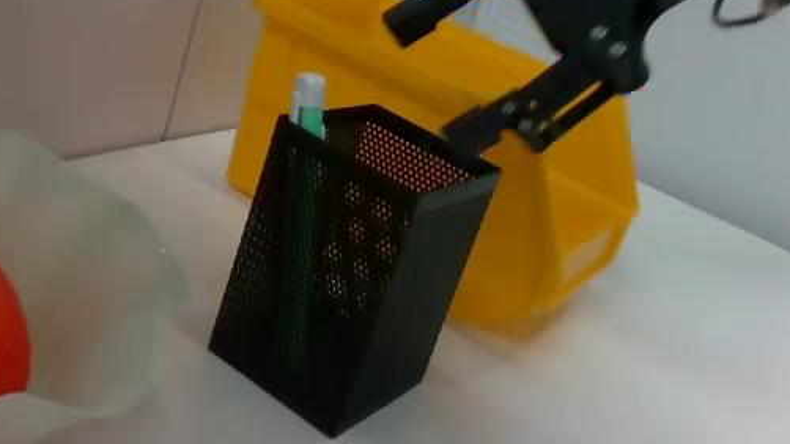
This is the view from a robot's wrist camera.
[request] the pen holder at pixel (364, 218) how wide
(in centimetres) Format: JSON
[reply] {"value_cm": 9.4}
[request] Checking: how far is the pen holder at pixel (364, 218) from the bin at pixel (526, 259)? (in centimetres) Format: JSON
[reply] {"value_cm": 13.7}
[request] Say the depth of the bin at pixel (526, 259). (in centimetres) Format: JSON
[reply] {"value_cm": 47.3}
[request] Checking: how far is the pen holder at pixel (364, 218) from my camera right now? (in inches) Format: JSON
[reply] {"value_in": 14.3}
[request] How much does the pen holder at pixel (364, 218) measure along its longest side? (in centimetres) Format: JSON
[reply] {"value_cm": 13.2}
